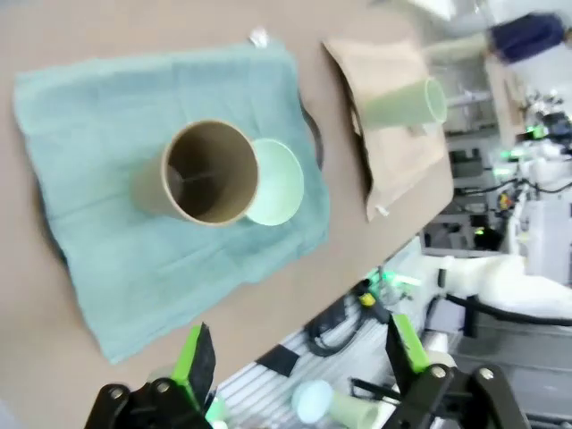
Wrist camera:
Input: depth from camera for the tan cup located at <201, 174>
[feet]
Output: 1.2
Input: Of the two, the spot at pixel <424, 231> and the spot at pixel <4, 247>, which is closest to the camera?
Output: spot at pixel <4, 247>
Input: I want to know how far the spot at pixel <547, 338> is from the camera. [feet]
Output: 9.4
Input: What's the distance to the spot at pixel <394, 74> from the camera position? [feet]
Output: 2.4
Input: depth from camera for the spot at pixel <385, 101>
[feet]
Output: 2.0
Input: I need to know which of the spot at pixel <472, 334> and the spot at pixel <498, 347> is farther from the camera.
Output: spot at pixel <498, 347>
